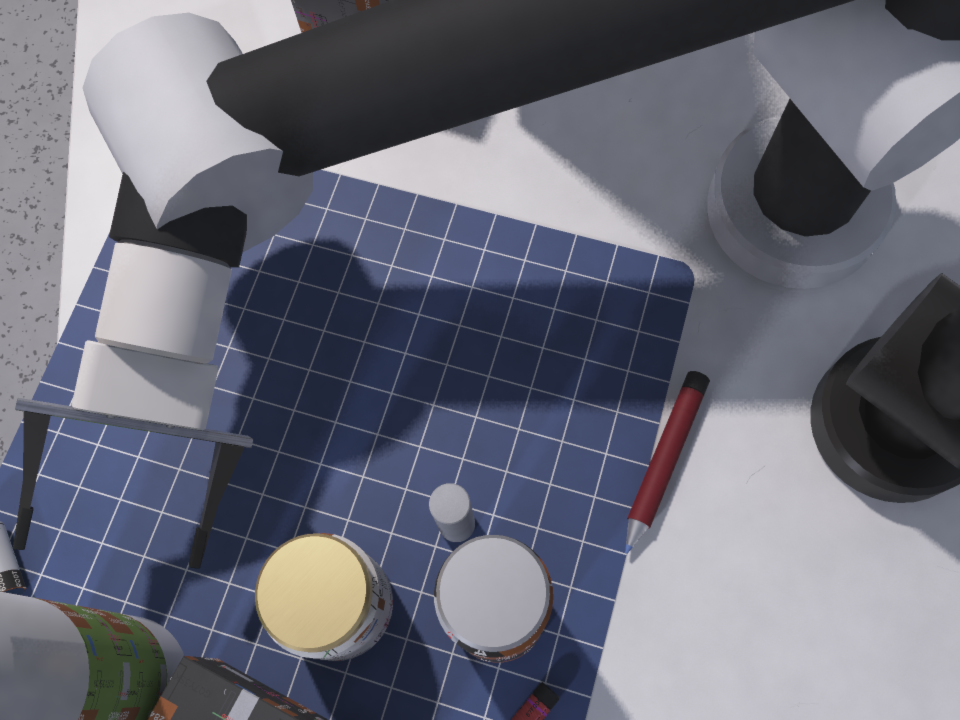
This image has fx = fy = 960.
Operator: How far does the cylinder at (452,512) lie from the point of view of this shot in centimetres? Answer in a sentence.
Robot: It's about 58.3 centimeters away.
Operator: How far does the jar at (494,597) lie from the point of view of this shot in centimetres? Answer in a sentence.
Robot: It's about 49.7 centimeters away.
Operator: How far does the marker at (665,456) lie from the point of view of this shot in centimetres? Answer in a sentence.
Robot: It's about 65.2 centimeters away.
